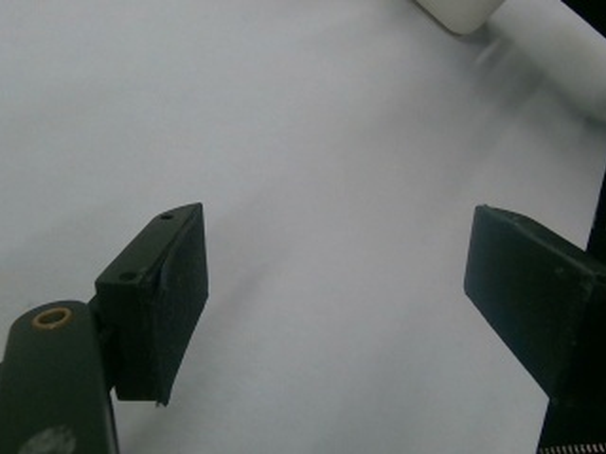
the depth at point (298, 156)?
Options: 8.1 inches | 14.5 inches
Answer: 8.1 inches
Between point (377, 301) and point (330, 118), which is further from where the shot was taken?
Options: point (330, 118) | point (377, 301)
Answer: point (330, 118)
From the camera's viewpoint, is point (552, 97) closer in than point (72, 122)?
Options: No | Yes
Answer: No
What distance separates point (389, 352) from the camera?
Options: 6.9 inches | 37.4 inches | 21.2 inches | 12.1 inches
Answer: 6.9 inches
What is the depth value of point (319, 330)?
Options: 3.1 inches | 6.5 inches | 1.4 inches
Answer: 6.5 inches
